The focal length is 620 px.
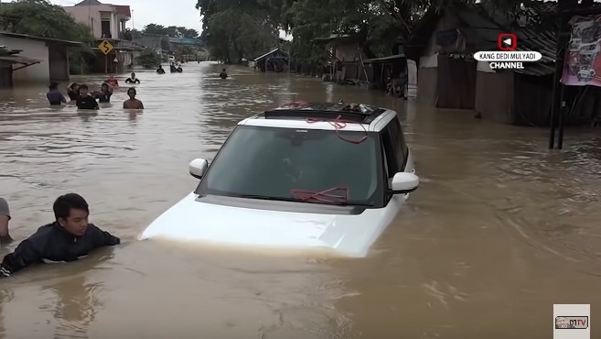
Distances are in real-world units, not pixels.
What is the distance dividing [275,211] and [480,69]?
15627 millimetres

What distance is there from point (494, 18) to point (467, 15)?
86cm

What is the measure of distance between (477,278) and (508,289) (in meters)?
0.28

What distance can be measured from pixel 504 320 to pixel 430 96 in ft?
63.3

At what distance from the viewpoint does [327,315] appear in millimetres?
4047

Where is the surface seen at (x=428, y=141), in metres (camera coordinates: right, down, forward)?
(2.83, -0.62, 13.66)

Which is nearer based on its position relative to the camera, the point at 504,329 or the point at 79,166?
the point at 504,329

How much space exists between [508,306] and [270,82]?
40382 mm

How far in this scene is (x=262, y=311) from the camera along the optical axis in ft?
13.5

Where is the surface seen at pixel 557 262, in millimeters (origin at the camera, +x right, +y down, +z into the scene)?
(2287, 826, 5496)

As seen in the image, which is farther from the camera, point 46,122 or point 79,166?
point 46,122

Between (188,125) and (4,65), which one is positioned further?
(4,65)

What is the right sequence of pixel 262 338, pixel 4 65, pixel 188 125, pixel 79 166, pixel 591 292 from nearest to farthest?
pixel 262 338 < pixel 591 292 < pixel 79 166 < pixel 188 125 < pixel 4 65

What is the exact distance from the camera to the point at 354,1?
89.3 ft

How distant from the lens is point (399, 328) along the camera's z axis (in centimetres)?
399

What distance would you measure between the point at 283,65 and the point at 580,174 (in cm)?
6228

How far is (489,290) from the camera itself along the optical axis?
4.68 m

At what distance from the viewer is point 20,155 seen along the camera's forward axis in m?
11.2

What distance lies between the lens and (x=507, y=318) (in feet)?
13.7

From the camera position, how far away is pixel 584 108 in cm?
1656

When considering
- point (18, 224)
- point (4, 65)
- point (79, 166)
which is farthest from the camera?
point (4, 65)

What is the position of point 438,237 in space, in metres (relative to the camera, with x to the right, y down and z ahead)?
(1.37, 0.68, 6.13)

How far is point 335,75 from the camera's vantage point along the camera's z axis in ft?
150
